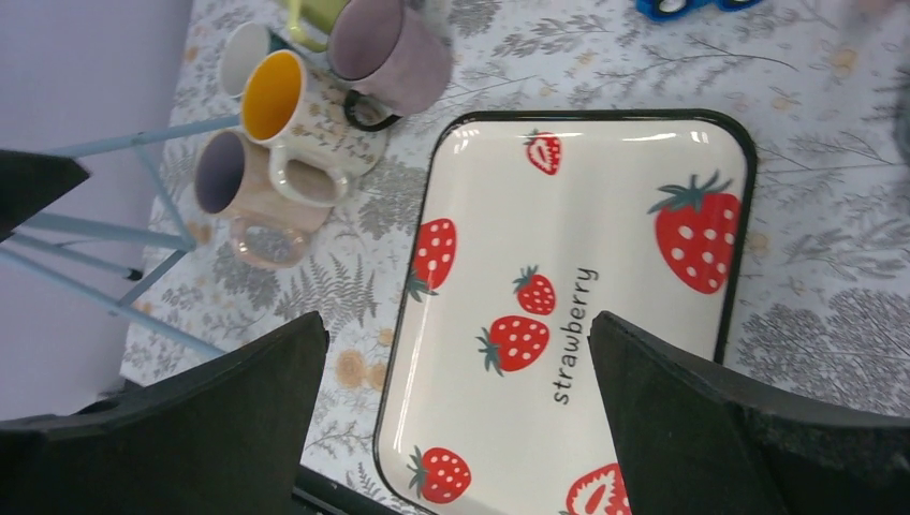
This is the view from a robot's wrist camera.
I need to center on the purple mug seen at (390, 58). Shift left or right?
Left
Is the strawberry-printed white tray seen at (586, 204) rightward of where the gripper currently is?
Yes
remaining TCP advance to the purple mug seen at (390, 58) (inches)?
11.9 in
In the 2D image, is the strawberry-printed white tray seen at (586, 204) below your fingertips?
No
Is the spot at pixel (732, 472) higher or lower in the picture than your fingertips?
Lower
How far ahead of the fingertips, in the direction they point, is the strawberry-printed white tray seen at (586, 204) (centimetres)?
19.4 cm
